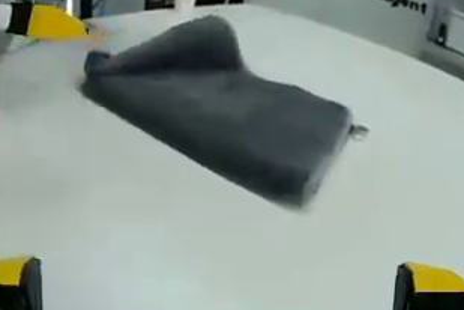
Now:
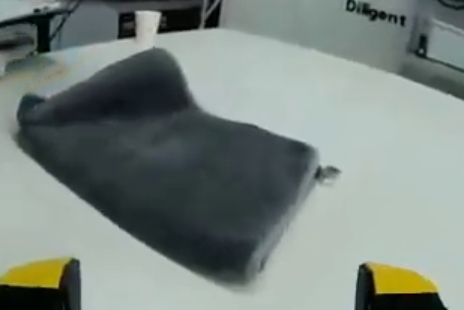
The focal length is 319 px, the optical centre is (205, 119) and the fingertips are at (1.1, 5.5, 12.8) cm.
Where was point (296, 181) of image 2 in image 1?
[336, 131]
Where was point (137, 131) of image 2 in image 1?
[198, 85]
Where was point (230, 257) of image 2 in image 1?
[288, 184]
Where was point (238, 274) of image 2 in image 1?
[295, 196]
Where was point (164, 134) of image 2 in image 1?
[222, 88]
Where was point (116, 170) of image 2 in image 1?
[185, 115]
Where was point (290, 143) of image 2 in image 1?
[329, 103]
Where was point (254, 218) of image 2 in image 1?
[307, 154]
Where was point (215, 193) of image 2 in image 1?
[272, 135]
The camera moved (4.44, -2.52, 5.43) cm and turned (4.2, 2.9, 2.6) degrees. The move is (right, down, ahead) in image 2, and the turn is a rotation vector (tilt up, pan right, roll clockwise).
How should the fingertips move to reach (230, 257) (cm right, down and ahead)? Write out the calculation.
Same point in image 1: (288, 184)
Lens distortion: too large to triangulate
Estimated depth: about 21.1 cm
Right of the camera: about 1.7 cm
Down from the camera: about 9.8 cm
Offset = (right, down, depth) - fingertips = (1.7, 9.8, 21.1) - (1.1, 5.5, 12.8) = (0.6, 4.3, 8.3) cm
Is that point where the fingertips would close? no
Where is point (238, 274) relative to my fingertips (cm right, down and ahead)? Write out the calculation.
Same point in image 1: (295, 196)
Lens distortion: too large to triangulate
Estimated depth: about 21.3 cm
Right of the camera: about 2.4 cm
Down from the camera: about 11.4 cm
Offset = (right, down, depth) - fingertips = (2.4, 11.4, 21.3) - (1.1, 5.5, 12.8) = (1.3, 5.9, 8.5) cm
Is that point where the fingertips would close? no
